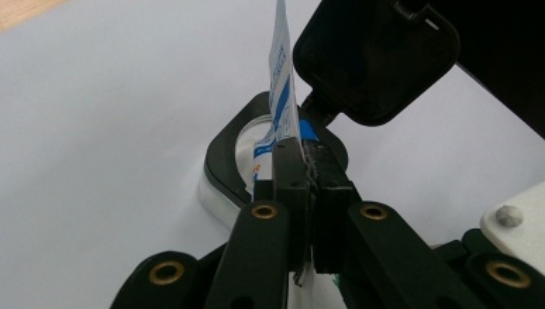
in the picture how much farther away the surface at x=147, y=37 is than the surface at x=85, y=161 Answer: By about 5.5 cm.
Quick one: depth of the surface at x=96, y=264? Answer: I'd estimate 20.2 cm.
Tell me the distance from the camera to the surface at x=159, y=19. Answer: The surface at x=159, y=19 sits about 29.0 cm away.
How far does the surface at x=142, y=19 sit from the surface at x=85, y=161? Answer: Looks like 14.6 cm.
Compare the surface at x=142, y=19 with the surface at x=48, y=195: which one is closer to the camera? Answer: The surface at x=48, y=195 is closer to the camera.
Find the distance between the surface at x=107, y=93 and the camera. Answer: About 24.8 cm.
Work out how far the surface at x=159, y=19 is from the surface at x=48, y=195. Answer: 18.3 cm
